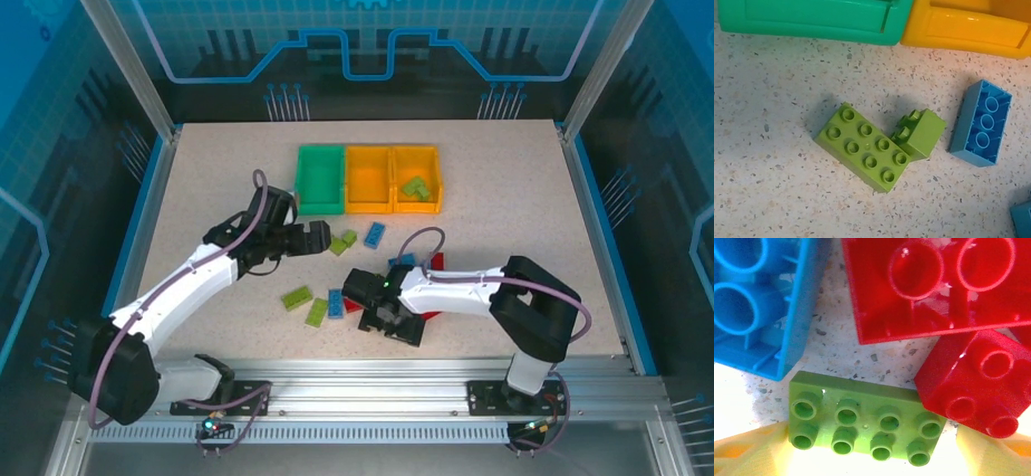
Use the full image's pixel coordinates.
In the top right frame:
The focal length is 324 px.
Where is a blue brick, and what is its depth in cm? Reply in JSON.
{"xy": [981, 124], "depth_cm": 25.4}
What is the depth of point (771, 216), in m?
0.218
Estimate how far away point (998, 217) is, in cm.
27.6
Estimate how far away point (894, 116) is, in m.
0.256
